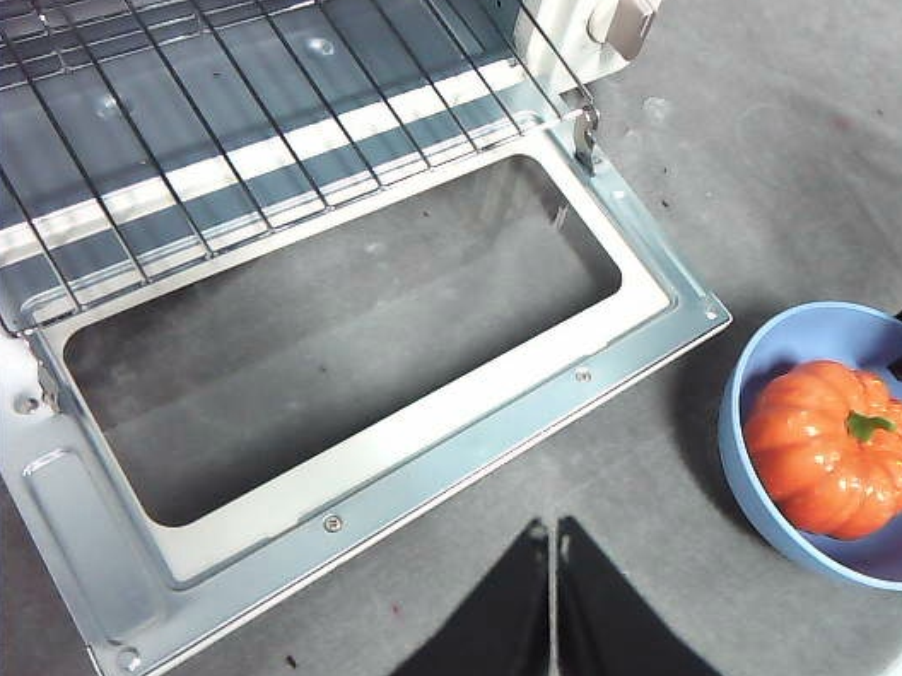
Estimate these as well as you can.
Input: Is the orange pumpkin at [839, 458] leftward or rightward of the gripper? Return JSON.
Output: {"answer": "right"}
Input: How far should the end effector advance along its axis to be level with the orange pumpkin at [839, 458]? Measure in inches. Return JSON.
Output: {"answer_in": 7.8}
